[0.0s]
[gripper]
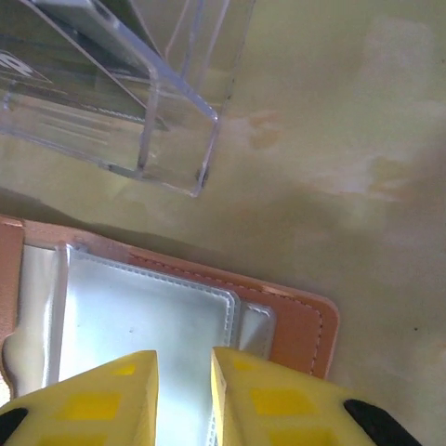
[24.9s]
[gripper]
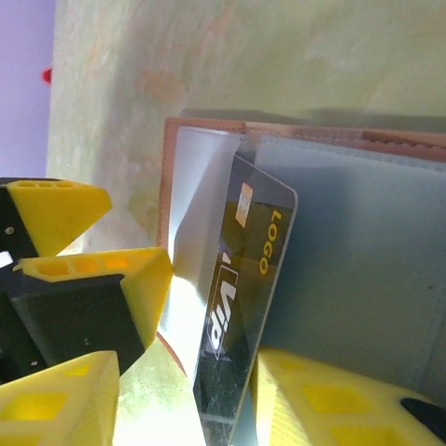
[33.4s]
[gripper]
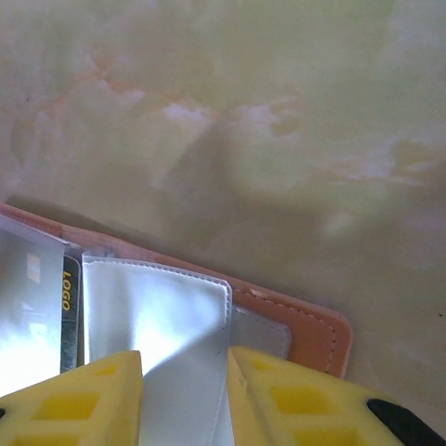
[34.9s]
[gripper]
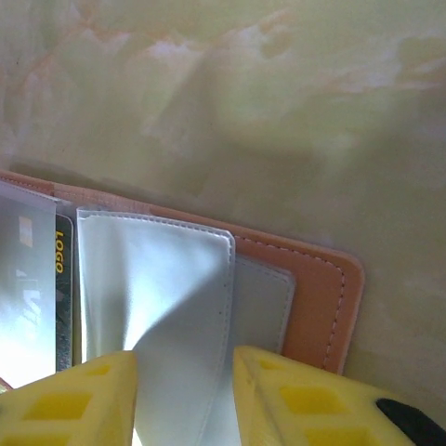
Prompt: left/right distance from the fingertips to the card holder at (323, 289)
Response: It's 32 millimeters to the right.

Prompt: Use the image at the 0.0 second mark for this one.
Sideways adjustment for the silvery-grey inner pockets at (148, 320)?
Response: 10 millimeters to the left, more or less.

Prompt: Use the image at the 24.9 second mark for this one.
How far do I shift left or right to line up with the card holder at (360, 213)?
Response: 40 millimeters to the right.

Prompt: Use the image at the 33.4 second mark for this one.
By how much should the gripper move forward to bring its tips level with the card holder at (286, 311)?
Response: Roughly 7 millimeters.

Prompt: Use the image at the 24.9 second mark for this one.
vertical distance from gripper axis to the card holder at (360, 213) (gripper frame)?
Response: 40 millimeters up in the tool frame.

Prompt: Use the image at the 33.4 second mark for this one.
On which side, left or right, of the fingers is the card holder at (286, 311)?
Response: My answer: right.

